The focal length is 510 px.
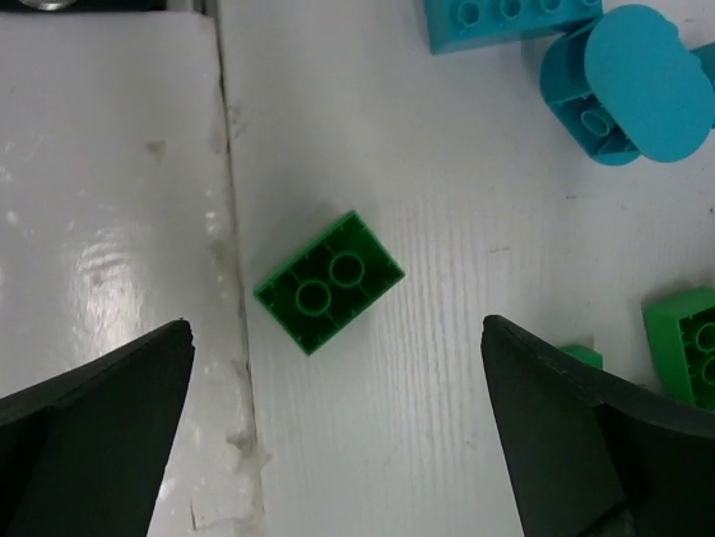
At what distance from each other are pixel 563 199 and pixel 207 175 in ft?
0.49

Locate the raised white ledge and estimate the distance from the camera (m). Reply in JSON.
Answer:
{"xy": [84, 208], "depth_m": 0.184}

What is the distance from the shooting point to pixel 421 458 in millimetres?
227

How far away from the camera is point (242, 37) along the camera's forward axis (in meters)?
0.19

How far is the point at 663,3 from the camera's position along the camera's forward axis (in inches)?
8.39

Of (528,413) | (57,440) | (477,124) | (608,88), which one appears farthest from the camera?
(477,124)

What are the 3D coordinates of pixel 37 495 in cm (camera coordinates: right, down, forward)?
(-4.9, 3.5, 7.7)

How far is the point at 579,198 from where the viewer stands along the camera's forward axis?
0.724 ft

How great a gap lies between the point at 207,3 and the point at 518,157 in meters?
0.14

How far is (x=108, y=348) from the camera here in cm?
19.3

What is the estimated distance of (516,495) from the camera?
0.393ft

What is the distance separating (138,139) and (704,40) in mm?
242

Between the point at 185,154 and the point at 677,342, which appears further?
the point at 677,342

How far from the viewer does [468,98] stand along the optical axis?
0.674 feet

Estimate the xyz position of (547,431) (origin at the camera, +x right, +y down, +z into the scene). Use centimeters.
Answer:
(3.7, 3.2, 9.9)

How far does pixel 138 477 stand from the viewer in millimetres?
111

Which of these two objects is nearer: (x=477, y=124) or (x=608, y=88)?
(x=608, y=88)
